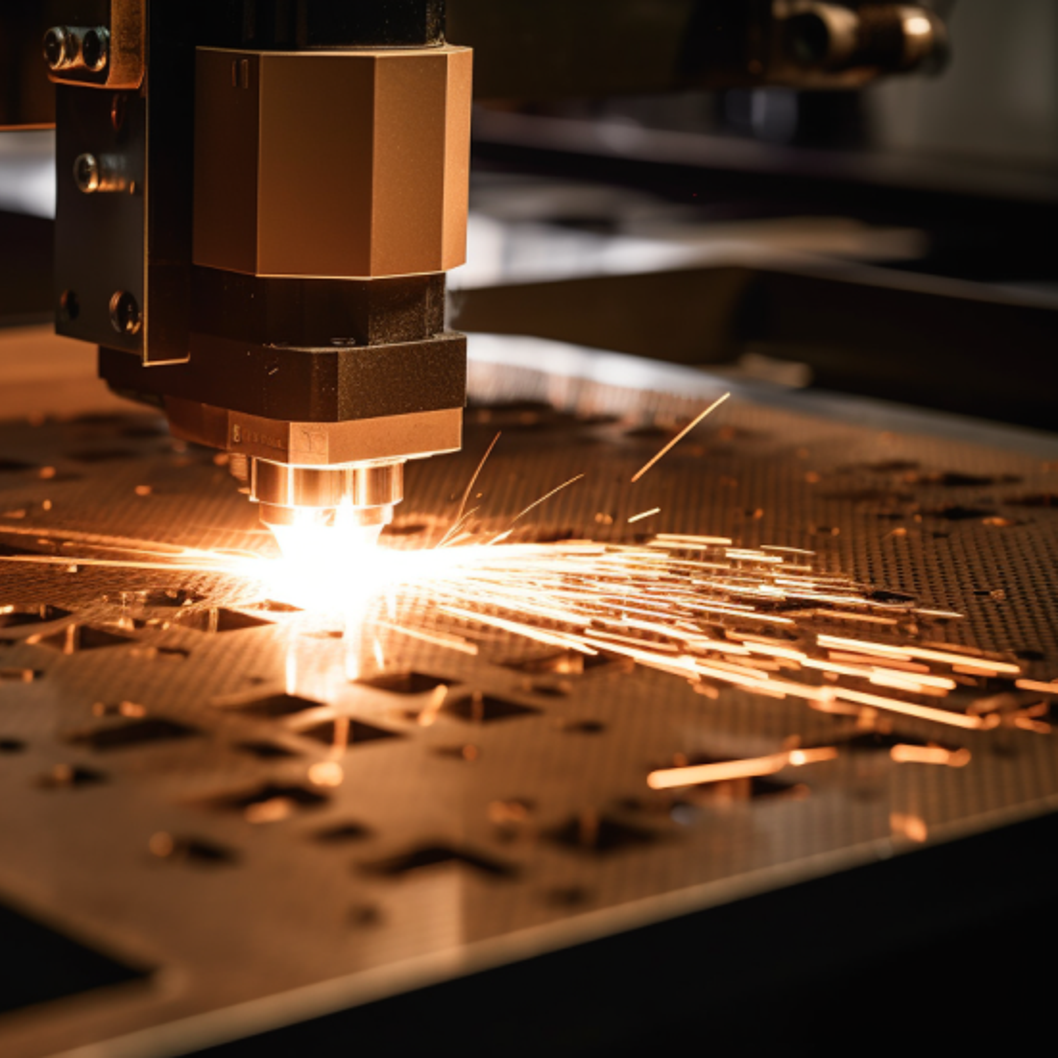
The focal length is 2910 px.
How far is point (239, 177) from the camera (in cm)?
61.3
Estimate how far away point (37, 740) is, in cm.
54.7
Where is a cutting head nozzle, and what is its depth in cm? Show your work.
Position in the image: (327, 494)
Endpoints: (248, 494), (404, 496)
Size in pixels = sqrt((404 - 248)^2 + (496 - 494)^2) = 156 px
True size: about 3.4 cm
Depth = focal length * true size / size in pixels = 2910 * 3.4 / 156 = 63.4 cm
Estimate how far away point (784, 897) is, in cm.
48.7
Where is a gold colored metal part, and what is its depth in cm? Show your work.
Position in the image: (315, 436)
Endpoints: (169, 425), (457, 440)
Size in pixels = sqrt((457 - 169)^2 + (440 - 425)^2) = 288 px
True size: about 6.2 cm
Depth = focal length * true size / size in pixels = 2910 * 6.2 / 288 = 62.6 cm
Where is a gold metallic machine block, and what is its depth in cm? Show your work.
Position in the image: (333, 162)
Endpoints: (196, 169), (467, 154)
Size in pixels = sqrt((467 - 196)^2 + (169 - 154)^2) = 271 px
True size: about 5.6 cm
Depth = focal length * true size / size in pixels = 2910 * 5.6 / 271 = 60.1 cm
